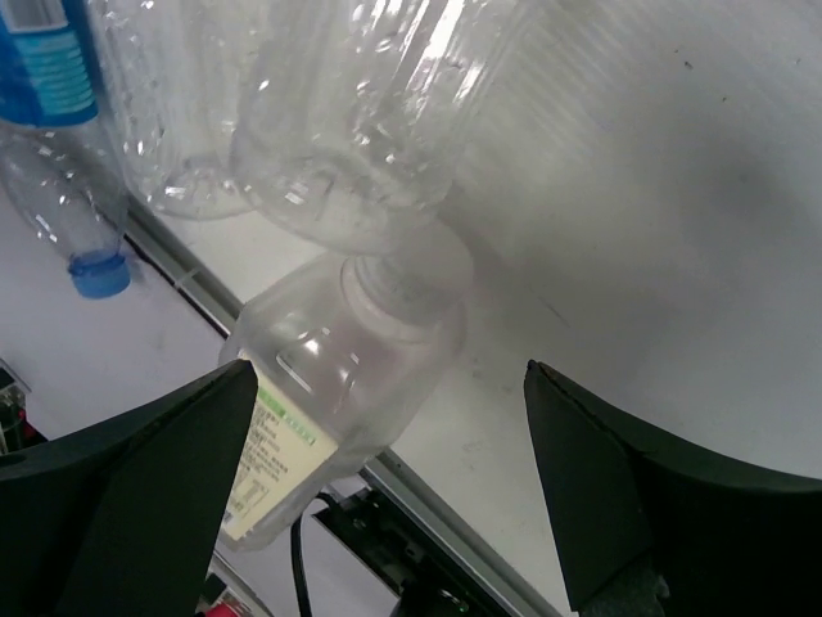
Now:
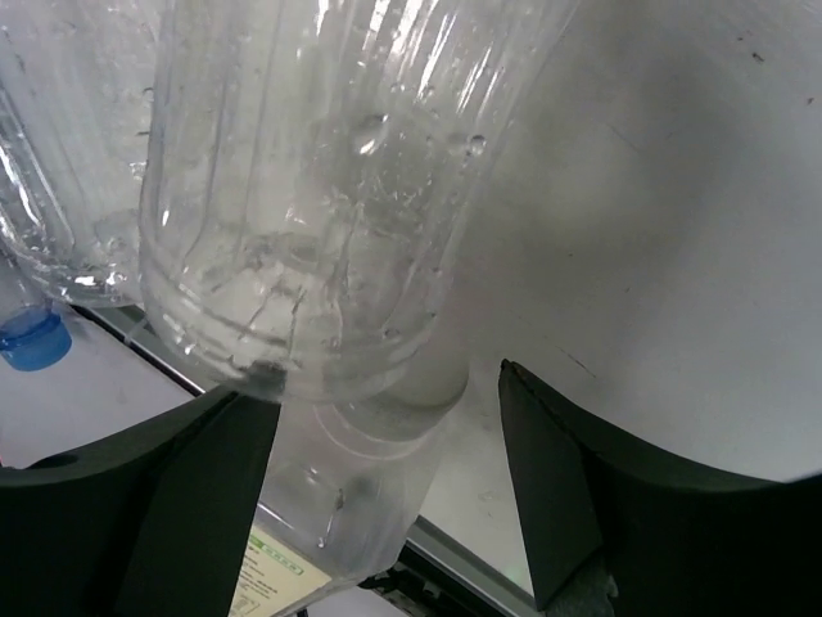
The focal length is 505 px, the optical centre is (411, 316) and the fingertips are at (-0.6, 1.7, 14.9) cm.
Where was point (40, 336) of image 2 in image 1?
[105, 270]
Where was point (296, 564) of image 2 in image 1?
[309, 433]
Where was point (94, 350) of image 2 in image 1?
[146, 292]
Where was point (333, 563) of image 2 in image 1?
[342, 431]
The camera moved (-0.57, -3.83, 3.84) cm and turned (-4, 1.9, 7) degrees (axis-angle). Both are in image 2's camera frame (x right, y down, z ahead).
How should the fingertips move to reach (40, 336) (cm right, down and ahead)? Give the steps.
Match in image 1: (105, 270)
Lens distortion: small
Corrected for the turn = (105, 270) rotated by (4, -1.9, -7) degrees = (74, 273)
Shift in y = 273 - 336 = -63 px
Pixels from centre = 273 - 316 = -43 px
Depth = (focal length · move down - pixels from centre · move ahead) / shift = (505 · (-3.83) - (-43) · 3.84) / (-63) = (-1934.15 - (-165.12)) / (-63) = -1769.03 / (-63) = 28.1 cm
Right of the camera ≈ -20.9 cm
Down from the camera ≈ 1.1 cm
Offset = (right, down, depth) - fingertips = (-20.9, 1.1, 28.1) - (-0.6, 1.7, 14.9) = (-20.3, -0.6, 13.2) cm
Would closing now pinch that exact spot? no
